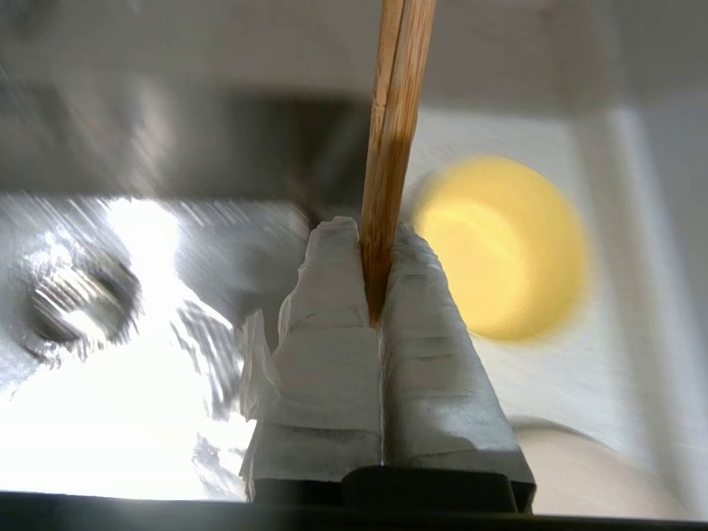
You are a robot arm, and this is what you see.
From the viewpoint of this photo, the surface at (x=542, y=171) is 38.1 centimeters away.
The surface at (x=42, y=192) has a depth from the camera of 42.9 centimeters.
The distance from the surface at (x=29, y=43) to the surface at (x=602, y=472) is 46.7 centimeters.
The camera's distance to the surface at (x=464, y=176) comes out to 34.6 centimeters.
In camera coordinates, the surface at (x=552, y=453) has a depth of 31.7 centimeters.
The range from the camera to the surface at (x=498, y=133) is 38.0 centimeters.
